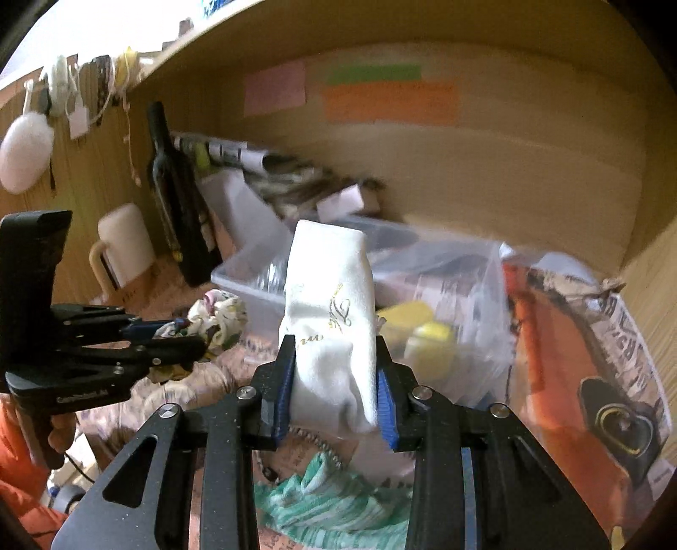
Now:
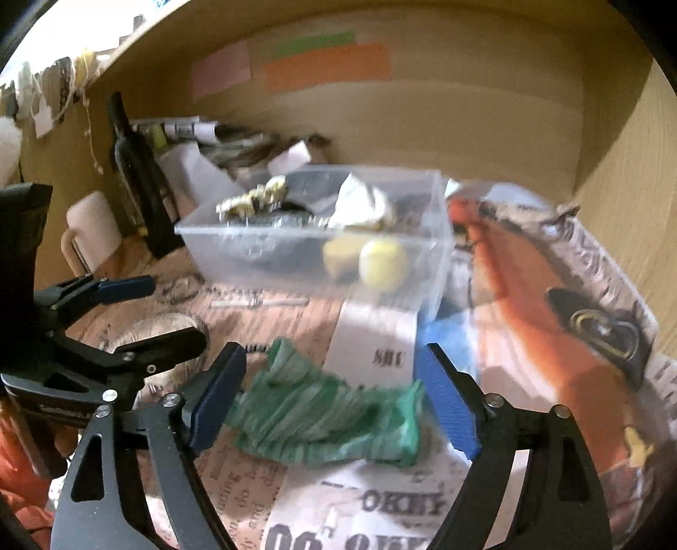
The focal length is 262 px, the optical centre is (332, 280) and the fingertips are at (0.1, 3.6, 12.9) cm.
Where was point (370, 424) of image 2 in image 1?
[389, 525]
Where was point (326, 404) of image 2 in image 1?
[357, 513]
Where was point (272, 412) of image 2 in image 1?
[303, 512]
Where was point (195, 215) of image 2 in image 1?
[232, 263]
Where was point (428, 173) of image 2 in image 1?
[487, 244]
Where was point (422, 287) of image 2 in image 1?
[464, 378]
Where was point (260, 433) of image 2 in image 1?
[286, 521]
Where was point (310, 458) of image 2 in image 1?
[328, 544]
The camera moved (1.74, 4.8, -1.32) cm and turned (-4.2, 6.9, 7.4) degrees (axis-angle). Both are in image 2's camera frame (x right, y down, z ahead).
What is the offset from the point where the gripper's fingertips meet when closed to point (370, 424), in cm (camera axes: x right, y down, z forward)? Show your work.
Match in image 1: (389, 525)
Lens distortion: too large to triangulate
Depth ≈ 12.2 cm
Right of the camera ≈ 2.0 cm
Down from the camera ≈ 7.6 cm
From the fingertips = (right, down, depth) − fingertips = (2.0, 7.6, 12.2) − (0.1, 3.6, 12.9) = (1.9, 4.0, -0.7) cm
If I closed now, would that point be between the fingertips? no
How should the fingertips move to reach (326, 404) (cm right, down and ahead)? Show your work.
Match in image 1: (357, 513)
Lens distortion: too large to triangulate
Depth ≈ 11.8 cm
Right of the camera ≈ -0.3 cm
Down from the camera ≈ 6.1 cm
From the fingertips = (right, down, depth) − fingertips = (-0.3, 6.1, 11.8) − (0.1, 3.6, 12.9) = (-0.4, 2.5, -1.1) cm
If I closed now, would that point be between the fingertips? no
